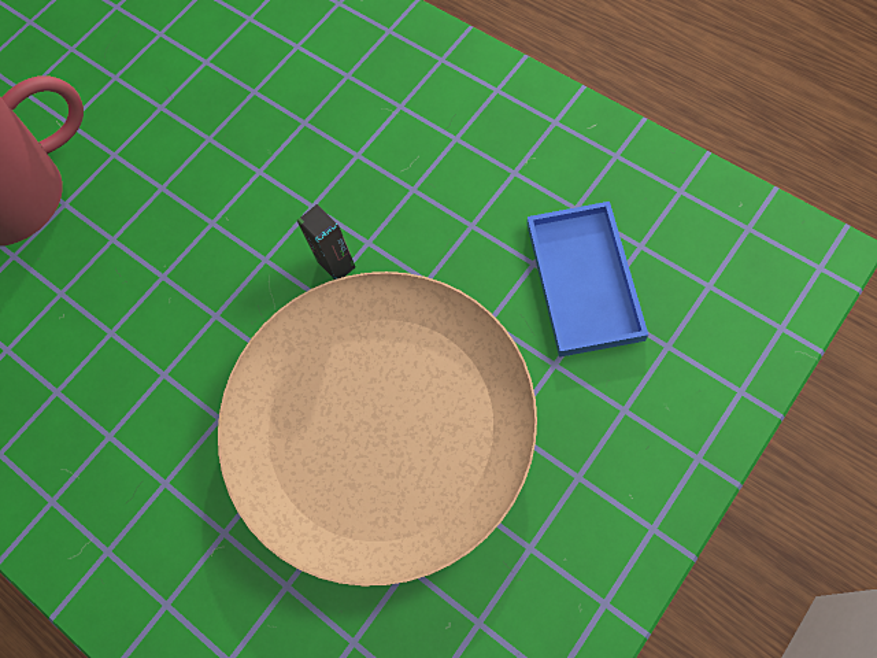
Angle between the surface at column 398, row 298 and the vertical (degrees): 57
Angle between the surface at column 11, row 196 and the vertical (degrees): 3
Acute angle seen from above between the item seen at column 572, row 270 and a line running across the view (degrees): 80
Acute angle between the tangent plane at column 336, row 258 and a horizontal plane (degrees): 90
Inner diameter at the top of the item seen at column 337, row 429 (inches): 7.5
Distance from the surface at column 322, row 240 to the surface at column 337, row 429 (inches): 4.7
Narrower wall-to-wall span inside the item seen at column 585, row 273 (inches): 2.0
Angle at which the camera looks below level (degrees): 68
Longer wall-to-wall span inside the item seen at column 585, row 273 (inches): 3.6
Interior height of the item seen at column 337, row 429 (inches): 0.8
